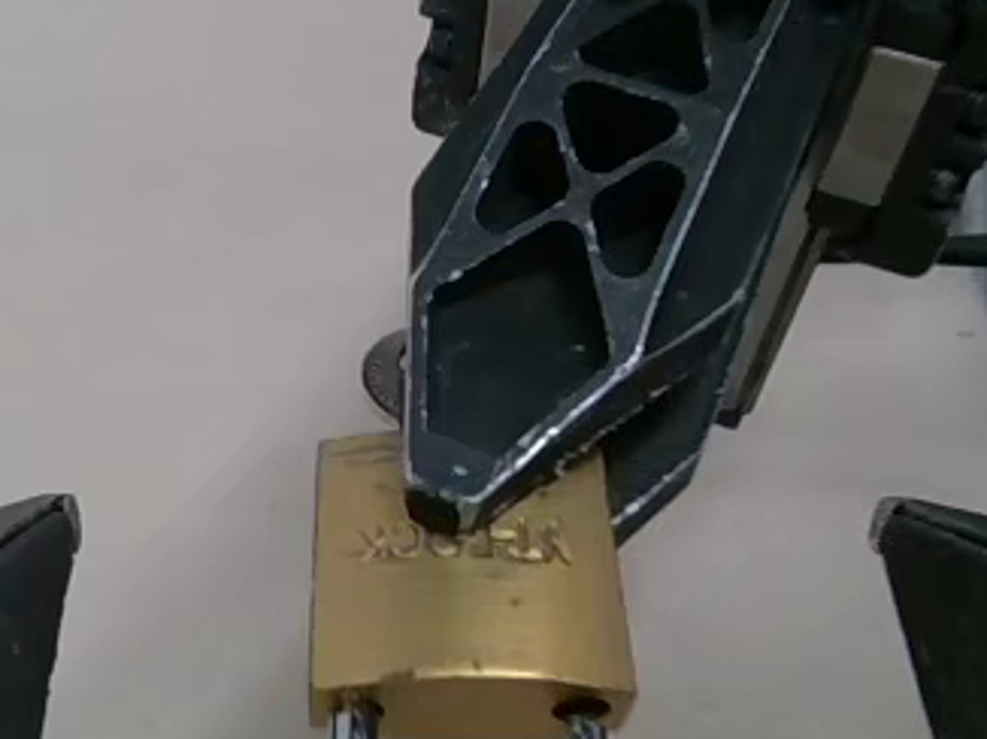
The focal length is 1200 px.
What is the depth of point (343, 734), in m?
0.09
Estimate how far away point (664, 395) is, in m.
0.10
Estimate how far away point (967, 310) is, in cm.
33.9
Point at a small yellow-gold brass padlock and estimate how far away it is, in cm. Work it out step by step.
Location: (488, 628)
Opposite edges: (316, 584), (622, 593)
Span in the image = √((622 - 316)² + (593 - 584)²) = 306 px
True span ≈ 2.3 cm
Depth = focal length · true span / span in the image = 1200 · 2.3 / 306 = 9.0 cm
